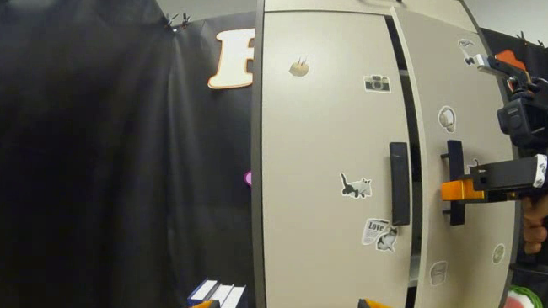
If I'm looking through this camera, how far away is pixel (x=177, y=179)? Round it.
35 inches
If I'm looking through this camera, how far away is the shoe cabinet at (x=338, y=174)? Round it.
16 inches
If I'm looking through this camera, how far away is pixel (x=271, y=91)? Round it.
18 inches
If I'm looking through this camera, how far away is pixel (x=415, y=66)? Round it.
15 inches
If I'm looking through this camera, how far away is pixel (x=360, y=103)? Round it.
17 inches
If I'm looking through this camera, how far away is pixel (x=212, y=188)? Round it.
35 inches
